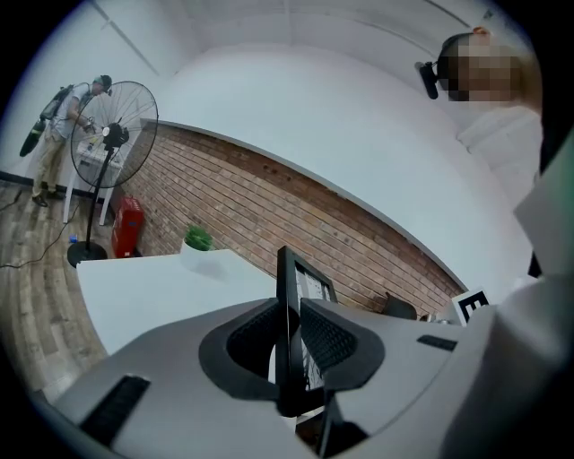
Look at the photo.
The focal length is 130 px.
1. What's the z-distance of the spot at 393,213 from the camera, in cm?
67.6
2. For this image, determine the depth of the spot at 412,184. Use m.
0.664
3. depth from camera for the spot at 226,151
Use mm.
928
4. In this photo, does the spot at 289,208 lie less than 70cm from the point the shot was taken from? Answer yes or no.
no
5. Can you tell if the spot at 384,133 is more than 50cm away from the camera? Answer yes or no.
yes
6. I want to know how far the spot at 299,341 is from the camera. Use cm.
10.0
